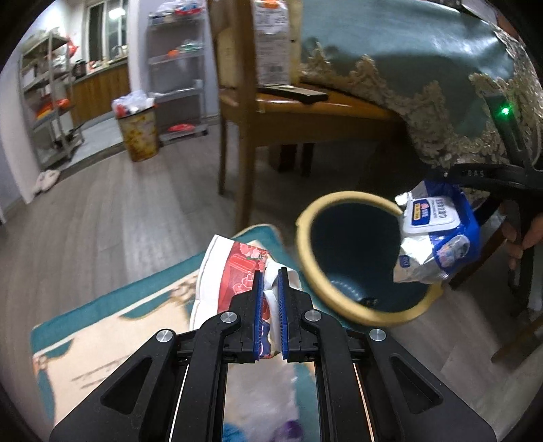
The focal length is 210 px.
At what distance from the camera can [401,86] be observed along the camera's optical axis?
0.311 meters

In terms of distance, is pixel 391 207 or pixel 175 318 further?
pixel 391 207

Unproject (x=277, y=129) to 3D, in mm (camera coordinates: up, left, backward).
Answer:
(172, -9, -352)

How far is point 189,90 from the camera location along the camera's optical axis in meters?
0.979

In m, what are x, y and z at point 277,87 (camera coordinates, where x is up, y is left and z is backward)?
(0.270, -0.010, -0.351)

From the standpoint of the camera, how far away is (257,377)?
18.9 centimetres

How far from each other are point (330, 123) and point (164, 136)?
112.3 centimetres

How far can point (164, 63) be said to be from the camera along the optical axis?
2.819 ft

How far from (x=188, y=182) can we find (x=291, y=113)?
2.134ft

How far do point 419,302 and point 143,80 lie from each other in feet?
5.121

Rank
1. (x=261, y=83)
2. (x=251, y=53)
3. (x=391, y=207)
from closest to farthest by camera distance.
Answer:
(x=251, y=53) → (x=391, y=207) → (x=261, y=83)

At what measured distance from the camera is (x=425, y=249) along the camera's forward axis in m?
0.147

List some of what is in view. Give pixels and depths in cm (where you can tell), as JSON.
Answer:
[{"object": "pack", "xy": [437, 238], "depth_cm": 14.6}, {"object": "wooden chair", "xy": [305, 112], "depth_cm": 32.7}, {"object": "bin", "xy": [359, 316], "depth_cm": 21.5}, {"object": "dark remote", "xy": [292, 92], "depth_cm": 32.1}, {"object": "teal rug", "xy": [101, 316]}]

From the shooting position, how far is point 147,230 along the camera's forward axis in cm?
63.7

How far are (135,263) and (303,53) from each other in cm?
80.9

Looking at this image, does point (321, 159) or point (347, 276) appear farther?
point (321, 159)

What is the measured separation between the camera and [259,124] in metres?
0.334

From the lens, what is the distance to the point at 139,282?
0.257 meters
